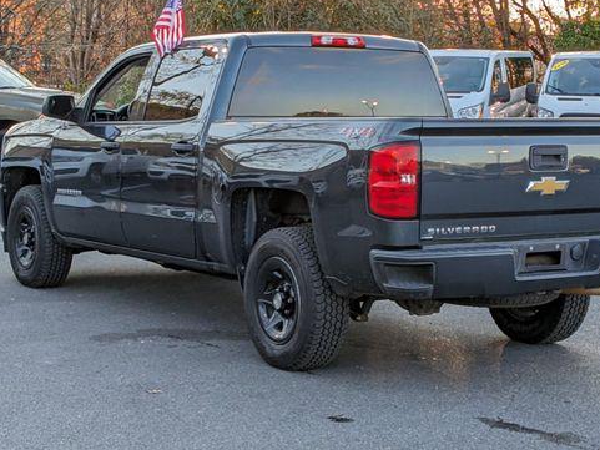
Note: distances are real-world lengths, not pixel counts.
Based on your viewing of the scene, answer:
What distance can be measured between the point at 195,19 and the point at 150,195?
16664 millimetres

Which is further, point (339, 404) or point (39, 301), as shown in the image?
point (39, 301)

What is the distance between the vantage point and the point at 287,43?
738 cm

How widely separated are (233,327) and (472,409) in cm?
237

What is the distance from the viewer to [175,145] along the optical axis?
7.25m

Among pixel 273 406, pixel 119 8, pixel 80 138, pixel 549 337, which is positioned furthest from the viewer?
pixel 119 8

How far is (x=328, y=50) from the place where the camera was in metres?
7.52

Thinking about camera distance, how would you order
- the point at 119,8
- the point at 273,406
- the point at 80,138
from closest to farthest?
the point at 273,406, the point at 80,138, the point at 119,8

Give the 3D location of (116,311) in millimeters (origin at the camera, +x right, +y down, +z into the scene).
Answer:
(-1256, 590, 8229)

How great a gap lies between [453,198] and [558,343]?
75.1 inches

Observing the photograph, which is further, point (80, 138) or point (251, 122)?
point (80, 138)

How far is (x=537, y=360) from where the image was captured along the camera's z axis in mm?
6739

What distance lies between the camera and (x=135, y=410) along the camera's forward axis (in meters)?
5.66

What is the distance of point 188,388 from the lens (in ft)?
20.0

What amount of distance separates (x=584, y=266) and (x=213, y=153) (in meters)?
2.21

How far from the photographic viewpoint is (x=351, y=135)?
5.84 m

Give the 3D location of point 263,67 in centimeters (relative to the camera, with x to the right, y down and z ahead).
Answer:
(-22, -96, 730)

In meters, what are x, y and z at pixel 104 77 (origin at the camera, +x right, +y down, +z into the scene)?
(-1.37, -1.03, 8.40)

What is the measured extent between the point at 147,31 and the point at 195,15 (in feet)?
4.82

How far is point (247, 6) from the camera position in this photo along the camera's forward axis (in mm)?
23670

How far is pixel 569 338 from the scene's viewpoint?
24.2 ft

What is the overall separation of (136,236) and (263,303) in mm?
1497

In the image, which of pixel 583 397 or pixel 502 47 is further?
pixel 502 47
